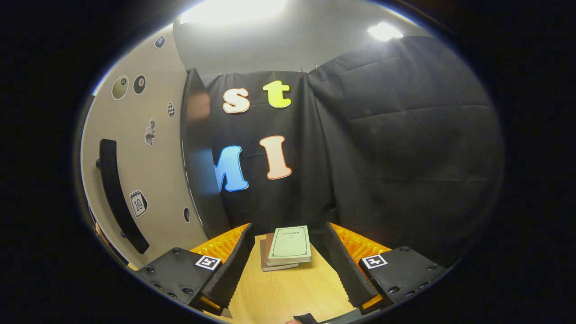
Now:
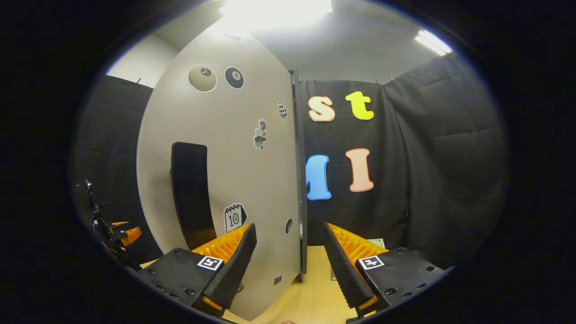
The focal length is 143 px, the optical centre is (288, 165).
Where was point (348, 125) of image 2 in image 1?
[262, 114]
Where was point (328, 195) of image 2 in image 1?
[246, 185]
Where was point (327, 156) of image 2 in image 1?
[240, 146]
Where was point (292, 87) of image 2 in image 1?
[184, 86]
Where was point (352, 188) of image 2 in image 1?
[269, 176]
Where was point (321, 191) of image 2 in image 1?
[238, 182]
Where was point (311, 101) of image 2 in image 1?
[226, 94]
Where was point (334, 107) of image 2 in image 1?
[250, 98]
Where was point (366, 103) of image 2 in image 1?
[284, 91]
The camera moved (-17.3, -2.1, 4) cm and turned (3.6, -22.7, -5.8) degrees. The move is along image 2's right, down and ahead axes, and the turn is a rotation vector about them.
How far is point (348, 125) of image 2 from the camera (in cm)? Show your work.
In image 1: (262, 114)
Lens distortion: too large to triangulate
Depth by eye ≈ 85.8 cm
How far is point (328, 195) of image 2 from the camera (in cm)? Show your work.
In image 1: (246, 185)
Lens distortion: too large to triangulate
Depth by eye ≈ 82.3 cm
